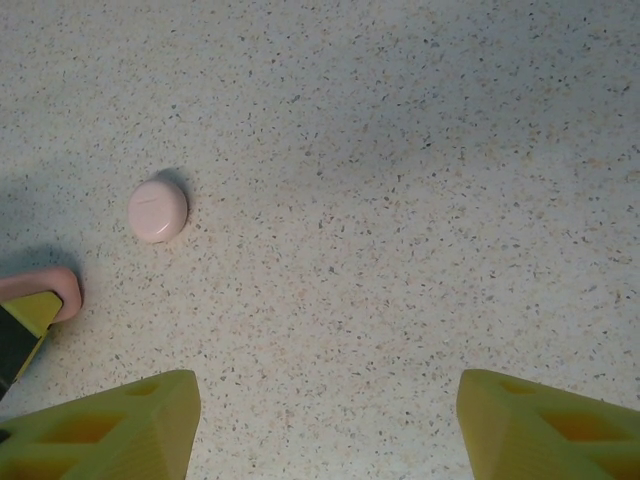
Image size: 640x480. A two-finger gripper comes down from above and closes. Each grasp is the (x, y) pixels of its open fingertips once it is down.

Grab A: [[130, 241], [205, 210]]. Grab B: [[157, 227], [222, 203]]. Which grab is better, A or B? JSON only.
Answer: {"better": "A", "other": "finger_hits_object"}

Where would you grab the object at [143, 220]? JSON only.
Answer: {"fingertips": [[151, 256], [177, 170]]}

